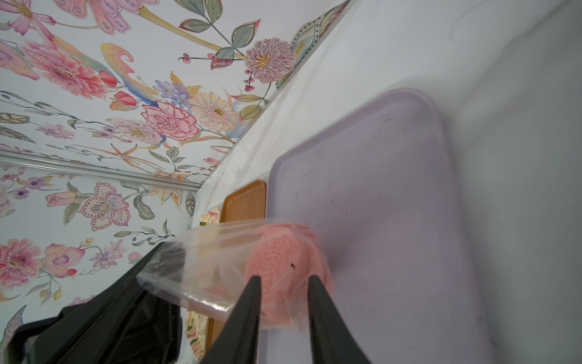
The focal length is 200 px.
Euclidean distance to the cookies at x=277, y=268 from fingertips: 1 cm
